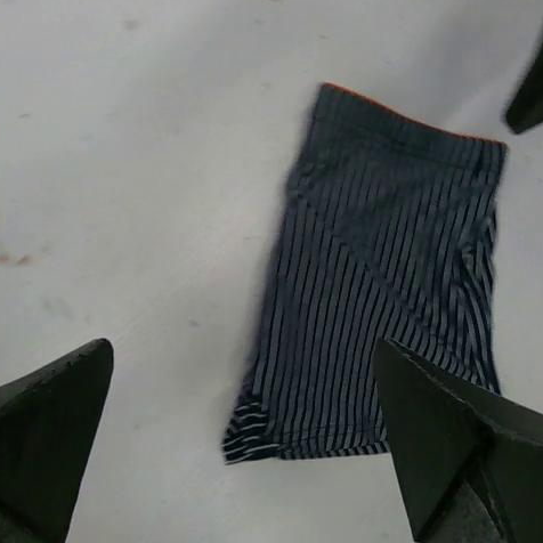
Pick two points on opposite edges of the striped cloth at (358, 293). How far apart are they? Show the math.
Physical span: about 16.9 cm
Edge pixels: (268, 271), (489, 326)
Span in pixels = sqrt((489 - 268)^2 + (326 - 271)^2) = 228 px
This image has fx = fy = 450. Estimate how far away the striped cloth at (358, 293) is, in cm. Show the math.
Depth = focal length * physical span / span in pixels = 450 * 16.9 / 228 = 33.4 cm
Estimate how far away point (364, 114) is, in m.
0.32
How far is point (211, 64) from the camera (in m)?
0.32
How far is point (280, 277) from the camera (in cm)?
30.6
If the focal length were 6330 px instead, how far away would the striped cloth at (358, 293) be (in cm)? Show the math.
Depth = focal length * physical span / span in pixels = 6330 * 16.9 / 228 = 469.2 cm
